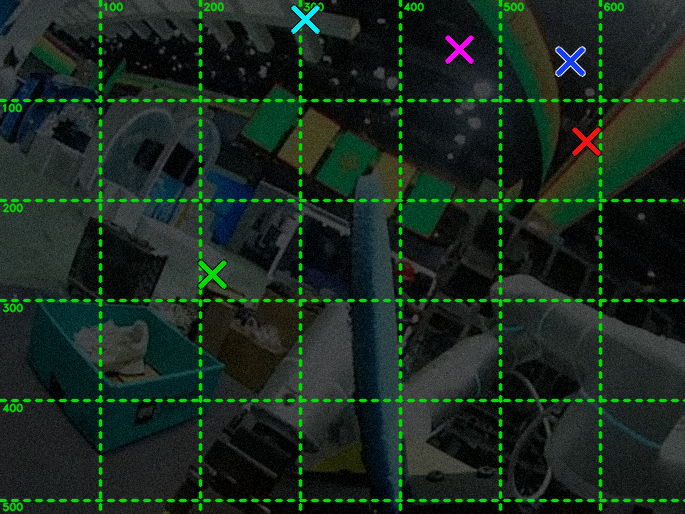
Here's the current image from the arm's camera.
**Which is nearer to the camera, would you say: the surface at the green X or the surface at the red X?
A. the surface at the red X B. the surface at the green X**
A

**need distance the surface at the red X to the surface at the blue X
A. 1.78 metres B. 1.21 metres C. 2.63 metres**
B

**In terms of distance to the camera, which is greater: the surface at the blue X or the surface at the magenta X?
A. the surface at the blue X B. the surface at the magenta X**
B

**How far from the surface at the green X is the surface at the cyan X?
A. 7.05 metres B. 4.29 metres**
B

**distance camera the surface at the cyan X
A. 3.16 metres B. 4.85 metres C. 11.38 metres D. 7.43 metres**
B

